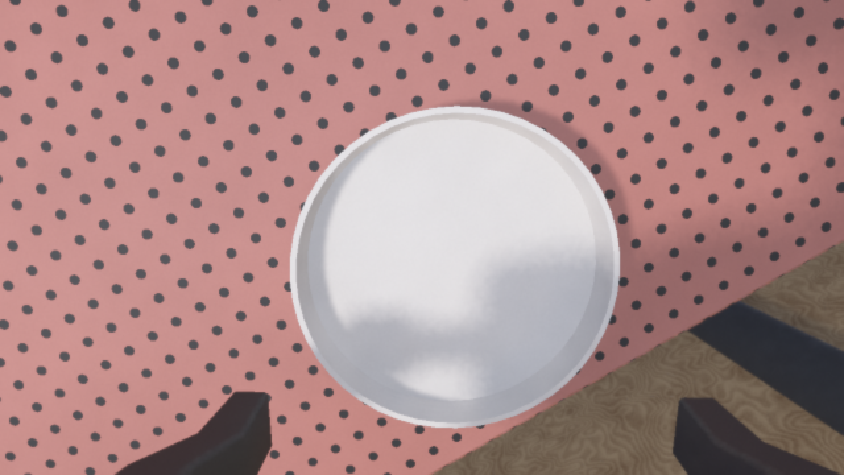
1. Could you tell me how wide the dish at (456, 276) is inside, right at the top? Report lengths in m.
0.10
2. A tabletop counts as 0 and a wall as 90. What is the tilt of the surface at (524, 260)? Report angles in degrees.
0
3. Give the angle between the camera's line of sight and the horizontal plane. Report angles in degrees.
79
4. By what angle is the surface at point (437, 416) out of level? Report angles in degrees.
84
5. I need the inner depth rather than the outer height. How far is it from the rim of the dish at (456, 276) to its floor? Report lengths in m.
0.01
